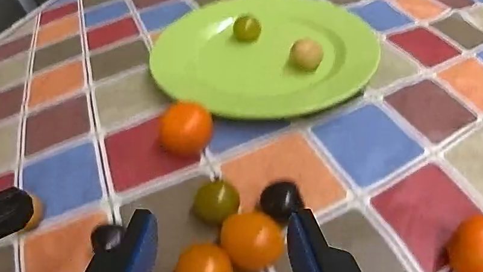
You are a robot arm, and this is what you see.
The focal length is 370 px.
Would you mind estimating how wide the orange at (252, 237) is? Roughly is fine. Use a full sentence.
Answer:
Measured across, the orange at (252, 237) comes to 3 cm.
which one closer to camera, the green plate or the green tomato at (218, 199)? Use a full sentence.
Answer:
Between the green tomato at (218, 199) and the green plate, the nearer to the camera turns out to be the green tomato.
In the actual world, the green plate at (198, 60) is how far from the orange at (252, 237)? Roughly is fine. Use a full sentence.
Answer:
The actual distance between the green plate at (198, 60) and the orange at (252, 237) is close to 22 cm.
